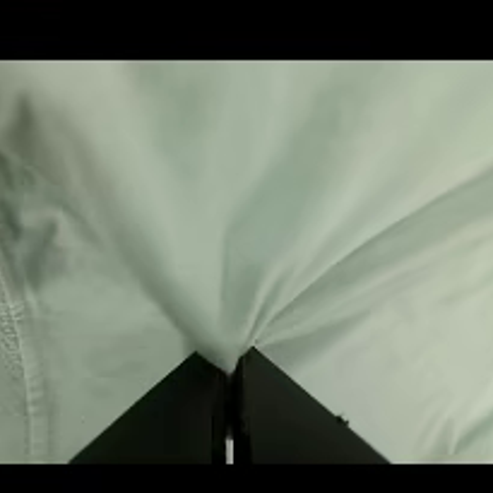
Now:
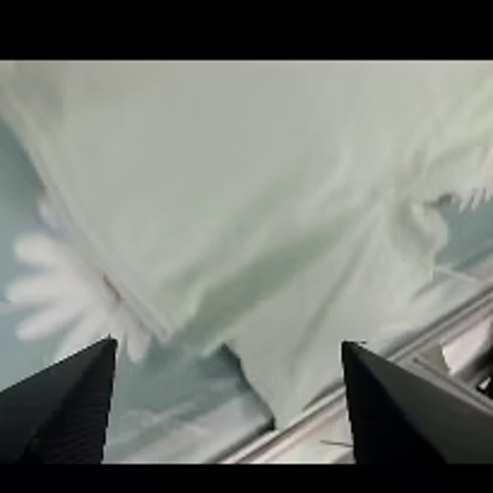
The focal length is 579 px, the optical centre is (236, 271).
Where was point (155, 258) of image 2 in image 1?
out of view
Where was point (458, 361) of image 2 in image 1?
out of view
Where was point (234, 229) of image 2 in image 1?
out of view
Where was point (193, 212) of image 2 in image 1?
out of view
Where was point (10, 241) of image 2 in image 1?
out of view
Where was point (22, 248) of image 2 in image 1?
out of view
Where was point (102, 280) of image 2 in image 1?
out of view
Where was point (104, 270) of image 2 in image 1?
out of view
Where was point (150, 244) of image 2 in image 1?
out of view
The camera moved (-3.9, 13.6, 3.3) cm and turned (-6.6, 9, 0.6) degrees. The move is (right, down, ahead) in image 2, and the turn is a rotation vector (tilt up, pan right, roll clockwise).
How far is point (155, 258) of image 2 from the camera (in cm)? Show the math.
In image 1: out of view, so can't triangulate
Depth ≈ 27.5 cm
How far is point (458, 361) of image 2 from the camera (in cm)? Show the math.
In image 1: out of view, so can't triangulate
Depth ≈ 63.3 cm
